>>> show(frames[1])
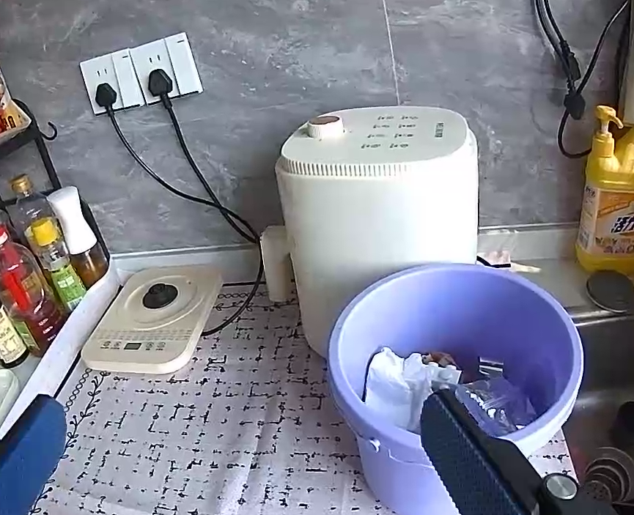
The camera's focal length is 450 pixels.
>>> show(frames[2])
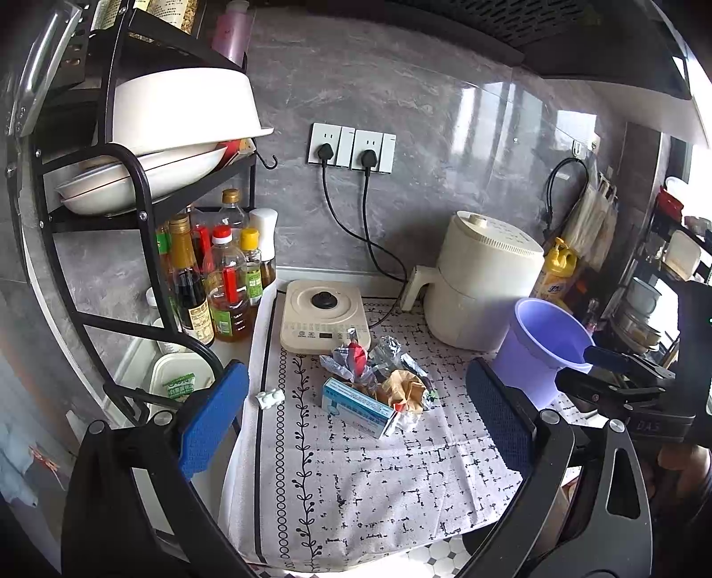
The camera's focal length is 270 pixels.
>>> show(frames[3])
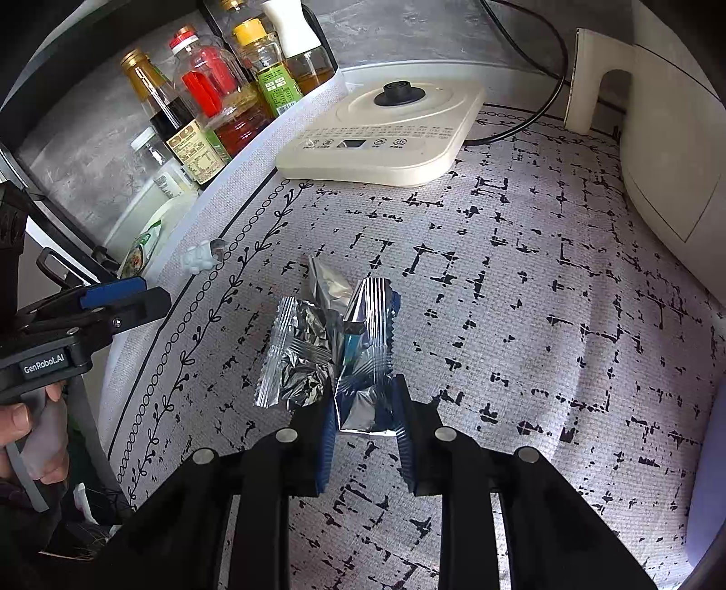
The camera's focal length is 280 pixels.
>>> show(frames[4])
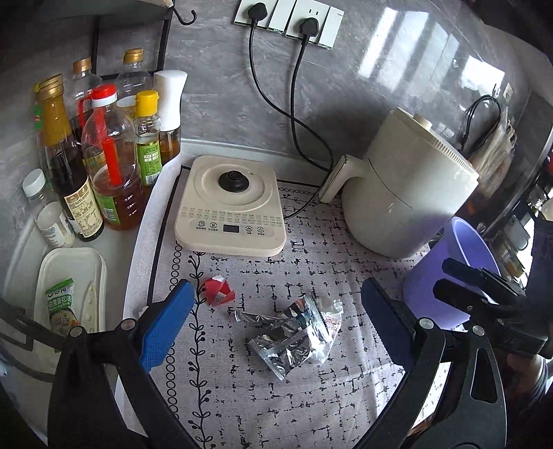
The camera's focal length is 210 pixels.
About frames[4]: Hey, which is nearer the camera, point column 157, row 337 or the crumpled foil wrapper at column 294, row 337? It looks like point column 157, row 337 is nearer.
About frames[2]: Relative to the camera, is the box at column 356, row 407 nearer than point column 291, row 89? yep
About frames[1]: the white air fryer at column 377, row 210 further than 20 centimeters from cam yep
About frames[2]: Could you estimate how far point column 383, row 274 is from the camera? I'd say 69.1 centimeters.
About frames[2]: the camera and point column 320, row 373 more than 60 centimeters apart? nope
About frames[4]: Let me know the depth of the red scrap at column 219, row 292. 25.9 centimeters.
